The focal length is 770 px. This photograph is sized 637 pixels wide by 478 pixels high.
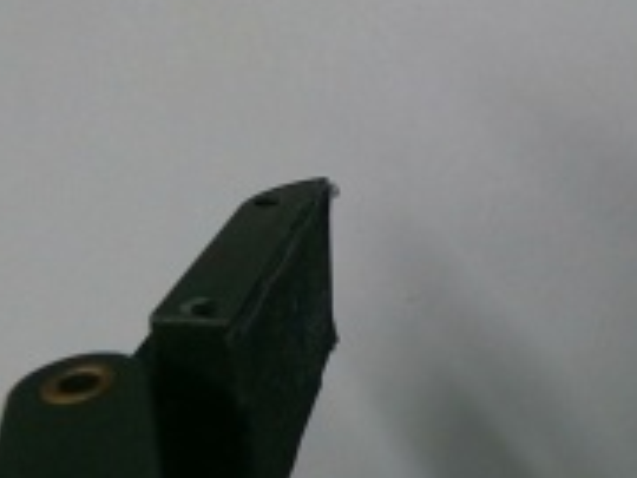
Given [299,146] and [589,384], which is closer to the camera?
[589,384]

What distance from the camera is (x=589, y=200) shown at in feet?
0.418

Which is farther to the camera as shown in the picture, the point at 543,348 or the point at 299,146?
the point at 299,146

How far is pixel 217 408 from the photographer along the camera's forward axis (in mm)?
72

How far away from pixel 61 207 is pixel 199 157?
0.031m

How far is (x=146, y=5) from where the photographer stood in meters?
0.193

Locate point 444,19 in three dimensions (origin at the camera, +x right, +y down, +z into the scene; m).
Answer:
(0.026, -0.046, 0.157)

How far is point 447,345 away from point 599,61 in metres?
0.061

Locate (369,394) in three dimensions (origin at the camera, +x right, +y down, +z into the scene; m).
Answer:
(0.009, 0.025, 0.128)

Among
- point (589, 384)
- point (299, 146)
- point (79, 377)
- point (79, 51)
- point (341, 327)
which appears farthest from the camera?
point (79, 51)

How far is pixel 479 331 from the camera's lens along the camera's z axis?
0.411ft

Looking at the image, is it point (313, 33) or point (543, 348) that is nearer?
point (543, 348)

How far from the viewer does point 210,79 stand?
0.174m

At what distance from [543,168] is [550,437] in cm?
4.7

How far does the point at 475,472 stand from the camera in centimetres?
11.6

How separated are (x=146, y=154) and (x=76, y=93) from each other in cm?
3.0

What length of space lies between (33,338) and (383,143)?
0.076 metres

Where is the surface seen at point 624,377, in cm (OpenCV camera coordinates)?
(4.6, 2.1, 11.3)

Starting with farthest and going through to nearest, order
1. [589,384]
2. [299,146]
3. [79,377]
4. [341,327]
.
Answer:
1. [299,146]
2. [341,327]
3. [589,384]
4. [79,377]

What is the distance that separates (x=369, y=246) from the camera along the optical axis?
0.141 meters

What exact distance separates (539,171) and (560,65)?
0.078 ft

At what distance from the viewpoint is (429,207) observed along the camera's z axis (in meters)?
0.139

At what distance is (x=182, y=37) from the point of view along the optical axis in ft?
0.601
